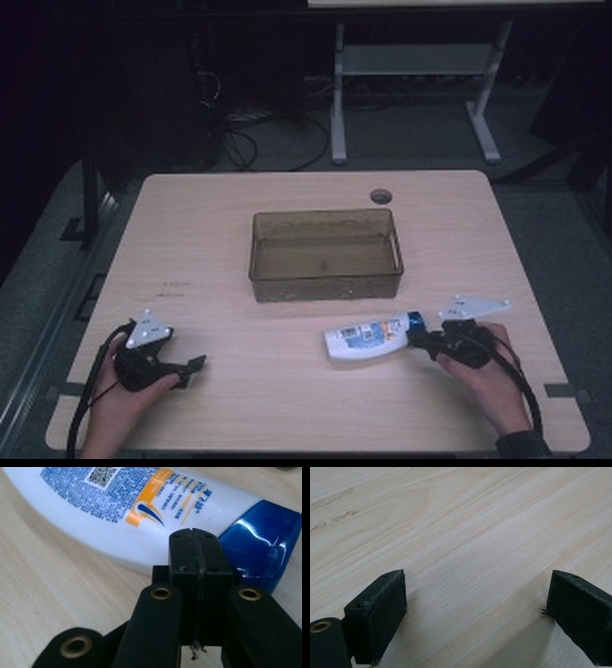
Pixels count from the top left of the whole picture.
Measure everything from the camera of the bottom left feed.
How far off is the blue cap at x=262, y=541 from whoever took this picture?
3.6 inches
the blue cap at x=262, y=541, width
0.9 inches
